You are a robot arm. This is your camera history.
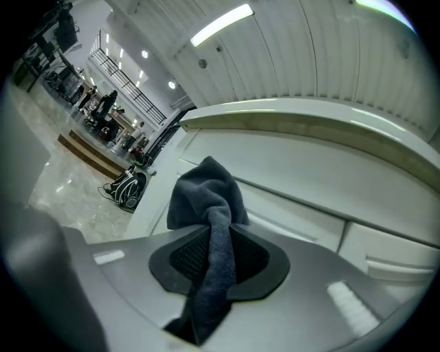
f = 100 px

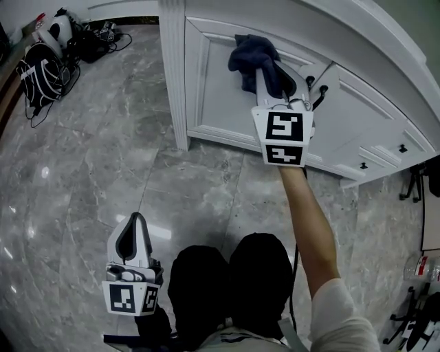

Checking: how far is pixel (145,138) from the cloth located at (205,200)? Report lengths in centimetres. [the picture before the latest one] 679.3
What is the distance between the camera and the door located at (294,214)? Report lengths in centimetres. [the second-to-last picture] 8.6
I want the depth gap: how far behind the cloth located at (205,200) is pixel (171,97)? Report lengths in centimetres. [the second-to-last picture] 451.5
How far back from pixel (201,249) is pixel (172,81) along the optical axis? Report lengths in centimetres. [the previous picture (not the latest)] 362.8
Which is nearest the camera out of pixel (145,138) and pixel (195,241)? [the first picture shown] pixel (195,241)
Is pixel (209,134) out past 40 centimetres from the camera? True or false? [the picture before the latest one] false
